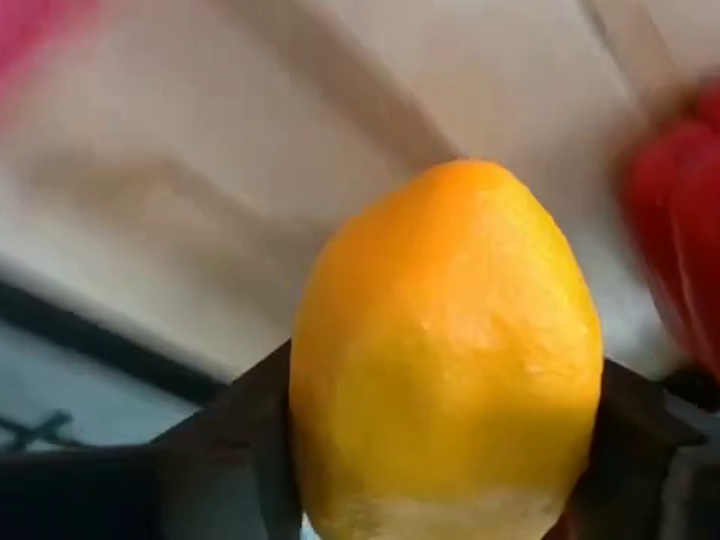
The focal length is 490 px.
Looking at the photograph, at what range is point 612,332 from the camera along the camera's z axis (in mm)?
145

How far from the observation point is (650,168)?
96 mm

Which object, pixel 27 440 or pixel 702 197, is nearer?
pixel 702 197

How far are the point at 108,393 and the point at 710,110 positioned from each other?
173mm

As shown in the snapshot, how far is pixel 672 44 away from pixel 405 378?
0.086m

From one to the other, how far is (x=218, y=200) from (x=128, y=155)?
0.066 ft

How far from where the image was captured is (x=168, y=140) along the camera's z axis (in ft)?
0.342

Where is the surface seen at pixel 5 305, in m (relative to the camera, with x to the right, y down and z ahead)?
(-0.090, 0.009, 0.130)

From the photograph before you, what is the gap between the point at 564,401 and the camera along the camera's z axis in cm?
7.1

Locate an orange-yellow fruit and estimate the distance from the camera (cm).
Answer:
(447,345), 6.8 cm

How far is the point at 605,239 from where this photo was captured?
0.123m

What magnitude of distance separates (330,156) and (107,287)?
0.223 ft

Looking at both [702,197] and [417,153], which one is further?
[417,153]

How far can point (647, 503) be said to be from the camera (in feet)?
0.211

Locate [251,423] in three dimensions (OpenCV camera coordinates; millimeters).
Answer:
(-14, 21, 67)

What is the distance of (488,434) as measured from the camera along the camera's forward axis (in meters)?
0.070

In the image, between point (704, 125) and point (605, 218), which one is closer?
point (704, 125)

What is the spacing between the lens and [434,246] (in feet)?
0.232
